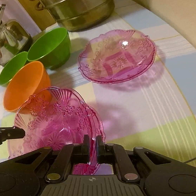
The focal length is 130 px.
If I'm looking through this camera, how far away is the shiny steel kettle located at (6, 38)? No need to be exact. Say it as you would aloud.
forty-three centimetres
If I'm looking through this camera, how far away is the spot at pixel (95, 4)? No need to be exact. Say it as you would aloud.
thirty-six centimetres
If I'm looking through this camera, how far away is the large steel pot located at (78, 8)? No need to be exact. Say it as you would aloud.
thirty-six centimetres
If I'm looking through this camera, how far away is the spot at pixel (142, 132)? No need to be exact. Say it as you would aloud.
twenty-two centimetres
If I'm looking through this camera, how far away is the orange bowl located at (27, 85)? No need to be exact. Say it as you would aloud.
thirty-five centimetres
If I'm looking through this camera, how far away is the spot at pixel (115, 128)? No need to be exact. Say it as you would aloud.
twenty-four centimetres
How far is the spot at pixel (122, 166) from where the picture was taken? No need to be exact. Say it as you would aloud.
six centimetres
